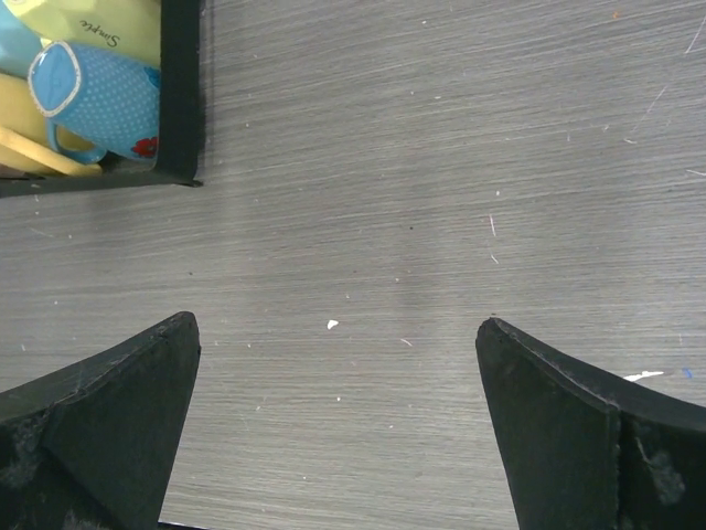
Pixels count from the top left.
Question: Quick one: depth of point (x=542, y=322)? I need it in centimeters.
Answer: 35.5 cm

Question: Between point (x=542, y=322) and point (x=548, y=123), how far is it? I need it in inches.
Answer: 5.9 in

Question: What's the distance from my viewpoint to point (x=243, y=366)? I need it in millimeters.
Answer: 431 mm

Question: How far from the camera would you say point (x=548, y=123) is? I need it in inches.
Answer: 14.1 in

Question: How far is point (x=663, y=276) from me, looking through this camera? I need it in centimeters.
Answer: 33.2 cm

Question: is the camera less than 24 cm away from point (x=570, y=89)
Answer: No

